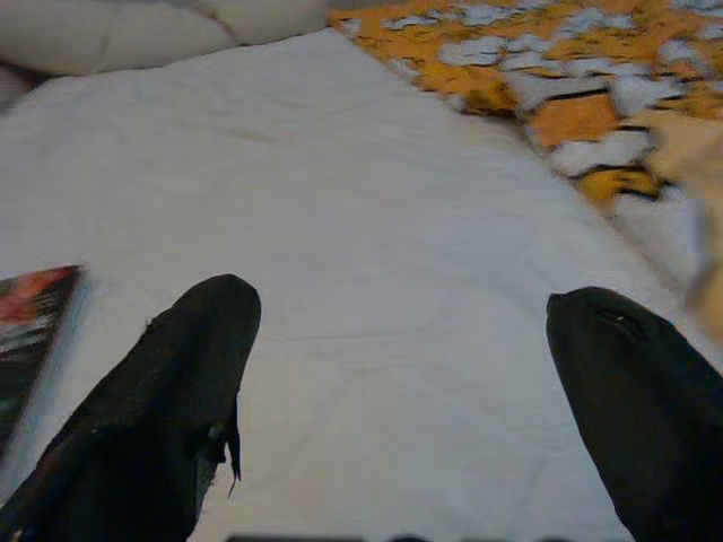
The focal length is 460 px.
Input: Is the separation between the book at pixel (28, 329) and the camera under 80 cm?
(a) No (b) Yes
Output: (b) Yes
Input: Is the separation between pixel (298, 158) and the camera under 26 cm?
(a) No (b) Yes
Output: (a) No
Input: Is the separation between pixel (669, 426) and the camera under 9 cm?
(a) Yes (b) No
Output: (a) Yes
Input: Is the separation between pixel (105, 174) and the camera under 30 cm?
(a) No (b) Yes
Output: (a) No
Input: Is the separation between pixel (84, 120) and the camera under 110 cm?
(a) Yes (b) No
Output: (a) Yes
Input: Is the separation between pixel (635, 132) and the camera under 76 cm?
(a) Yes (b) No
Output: (a) Yes
